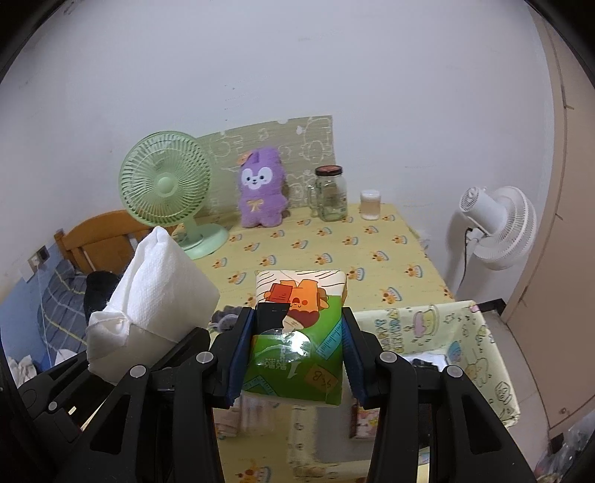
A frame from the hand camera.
farther from camera: the tissue pack near (297, 334) than the point at (239, 447)? Write 1 for yes and 0 for no.
Answer:
0
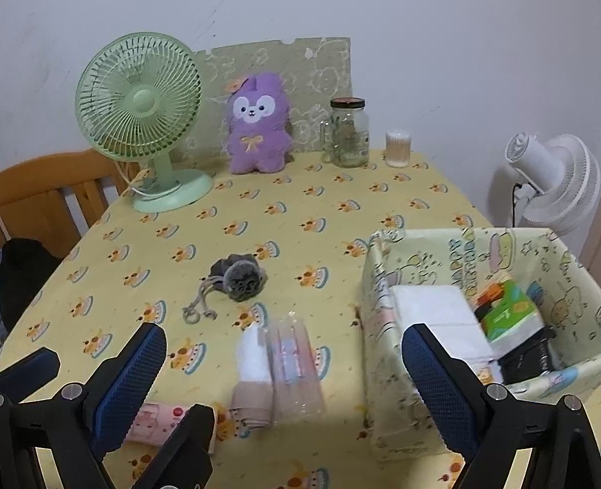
farther from camera: the cloth bag near (240, 279) than the white tissue pack near (441, 317)? Write 1 for yes and 0 for no.
Answer:
1
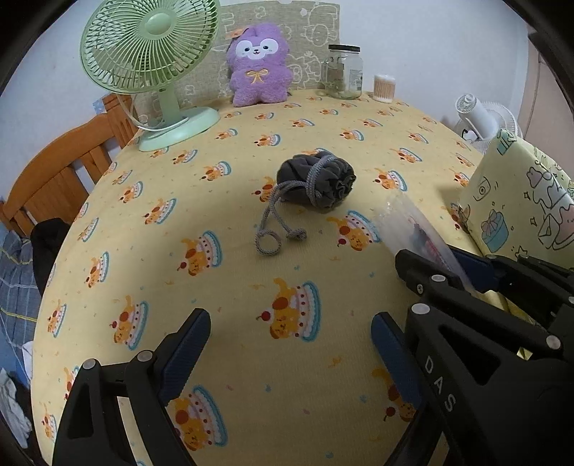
farther from camera: the point at (234, 272) than the point at (332, 123)? Write 1 for yes and 0 for no.
Answer:
0
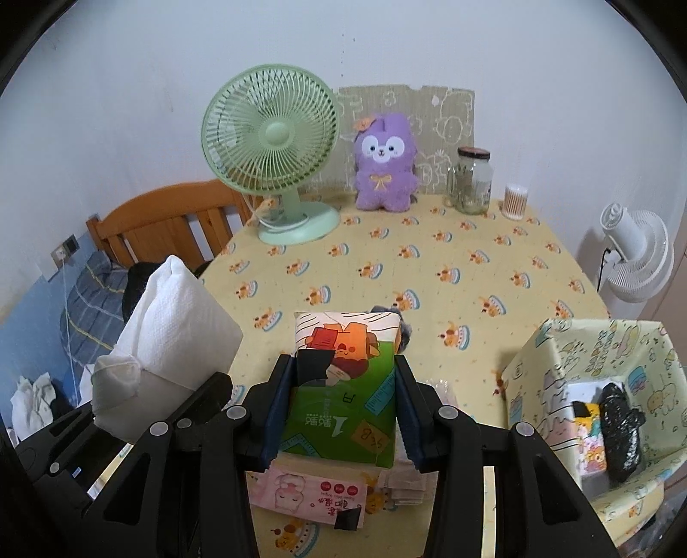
farther from camera: the point at (311, 82) than the point at (337, 93)? Write 1 for yes and 0 for no.
Answer:
0
